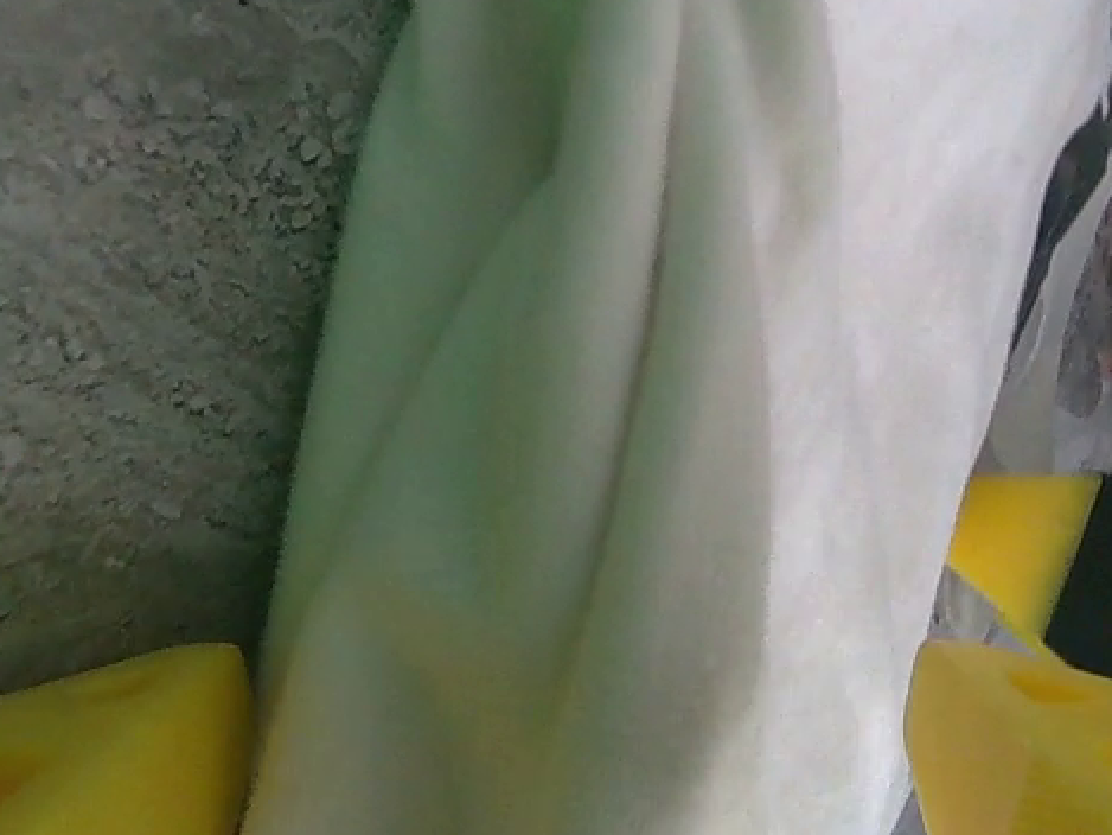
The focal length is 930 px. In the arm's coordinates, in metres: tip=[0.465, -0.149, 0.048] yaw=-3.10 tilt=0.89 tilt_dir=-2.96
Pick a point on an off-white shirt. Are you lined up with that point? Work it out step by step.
Off-white shirt: at (743, 321)
Where the gripper would land if it went straight down: (577, 695)
Offset right in the picture ≈ 0.005 m
Offset up in the picture ≈ 0.041 m
Picture right, in the arm's axes = (cos(yaw), sin(yaw)) = (cos(-3.10), sin(-3.10)) = (-0.999, -0.042)
Picture up, in the arm's axes = (-sin(yaw), cos(yaw)) = (0.042, -0.999)
Move = offset right · picture right + offset up · picture up = 0.005 · (-0.999, -0.042) + 0.041 · (0.042, -0.999) = (-0.003, -0.041) m
New position = tip + move = (0.465, -0.149) + (-0.003, -0.041) = (0.462, -0.190) m
Length of the move = √((-0.003)² + (-0.041)²) = 0.041 m
Lined up (within 0.02 m)? 0.041 ≥ 0.02, so no
